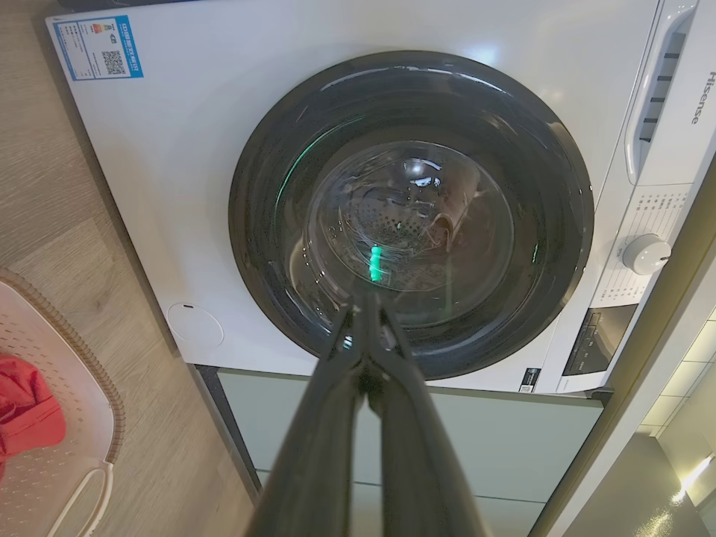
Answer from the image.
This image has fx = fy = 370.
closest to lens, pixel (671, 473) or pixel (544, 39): pixel (544, 39)
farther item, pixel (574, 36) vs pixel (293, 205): pixel (293, 205)
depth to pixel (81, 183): 0.545 m
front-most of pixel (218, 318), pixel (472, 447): pixel (218, 318)
